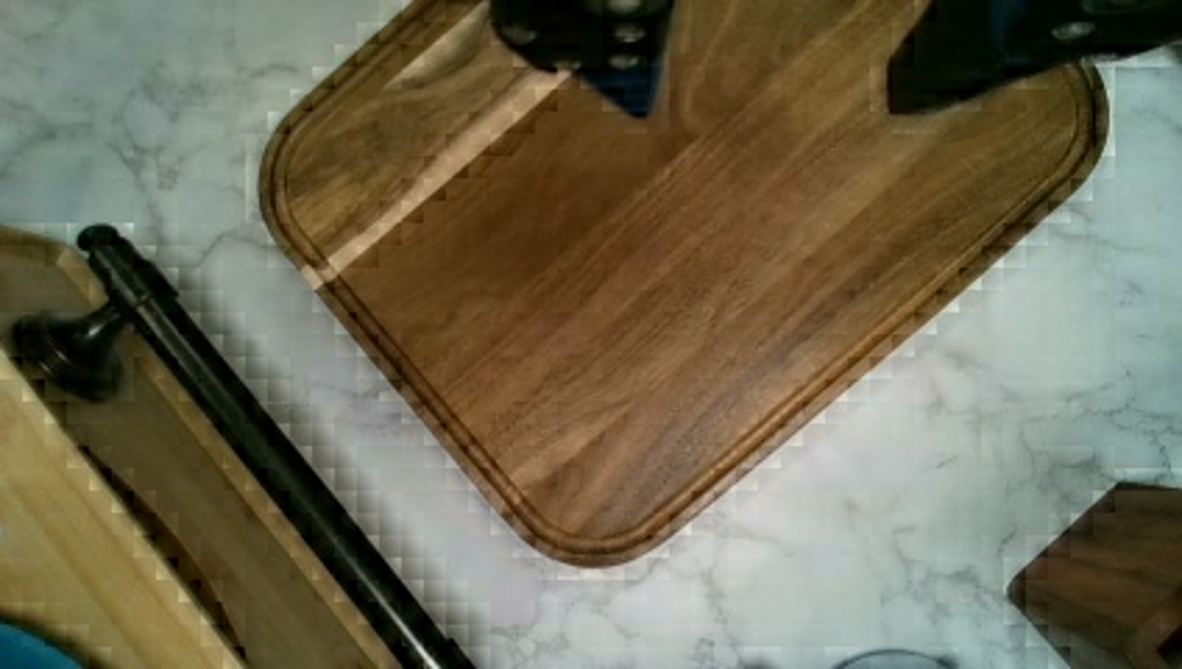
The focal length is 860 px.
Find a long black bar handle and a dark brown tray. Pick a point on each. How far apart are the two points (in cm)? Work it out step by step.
Long black bar handle: at (252, 430), depth ≈ 38.3 cm
Dark brown tray: at (670, 305), depth ≈ 45.3 cm
Offset across the image ≈ 20.0 cm
Depth offset = 45.3 − 38.3 = 7.0 cm
Distance = √(offset across the image² + depth offset²) = √(20.0² + 7.0²) = 21.2 cm
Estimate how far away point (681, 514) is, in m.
0.44
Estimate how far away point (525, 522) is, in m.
0.45
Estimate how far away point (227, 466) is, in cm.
45.4
